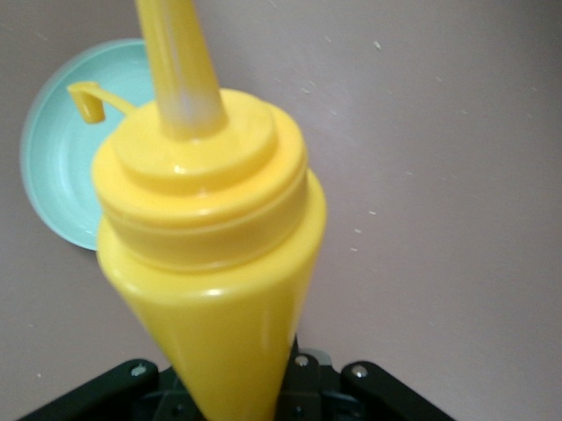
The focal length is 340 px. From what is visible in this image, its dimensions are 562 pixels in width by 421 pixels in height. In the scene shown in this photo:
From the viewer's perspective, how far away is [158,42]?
0.198 feet

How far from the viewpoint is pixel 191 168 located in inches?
2.45

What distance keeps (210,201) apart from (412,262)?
0.251 metres

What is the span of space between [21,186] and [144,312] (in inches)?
14.64

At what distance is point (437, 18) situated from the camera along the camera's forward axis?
1.017 feet

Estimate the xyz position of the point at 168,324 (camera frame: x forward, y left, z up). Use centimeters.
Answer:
(6.7, 2.2, -2.2)

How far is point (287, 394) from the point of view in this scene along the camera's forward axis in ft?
0.307

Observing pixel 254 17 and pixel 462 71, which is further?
pixel 254 17

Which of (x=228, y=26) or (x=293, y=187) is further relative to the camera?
(x=228, y=26)

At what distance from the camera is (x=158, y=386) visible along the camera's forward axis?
109 mm

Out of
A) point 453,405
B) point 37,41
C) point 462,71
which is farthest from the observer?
point 37,41

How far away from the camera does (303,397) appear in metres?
0.092

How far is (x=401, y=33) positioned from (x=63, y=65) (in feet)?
1.145

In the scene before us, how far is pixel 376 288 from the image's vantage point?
0.914 ft

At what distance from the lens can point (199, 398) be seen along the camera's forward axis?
8.9 cm

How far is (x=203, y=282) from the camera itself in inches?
2.57

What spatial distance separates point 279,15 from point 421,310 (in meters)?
0.302

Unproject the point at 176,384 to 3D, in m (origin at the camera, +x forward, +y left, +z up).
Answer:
(0.102, 0.032, -0.053)

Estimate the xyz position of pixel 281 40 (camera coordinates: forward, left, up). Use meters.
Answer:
(0.330, 0.000, 0.165)

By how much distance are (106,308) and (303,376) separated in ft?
0.874

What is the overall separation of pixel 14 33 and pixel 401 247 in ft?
1.539

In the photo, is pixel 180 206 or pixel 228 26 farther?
pixel 228 26

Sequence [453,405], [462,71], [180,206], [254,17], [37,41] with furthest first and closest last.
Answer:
[37,41] → [254,17] → [462,71] → [453,405] → [180,206]
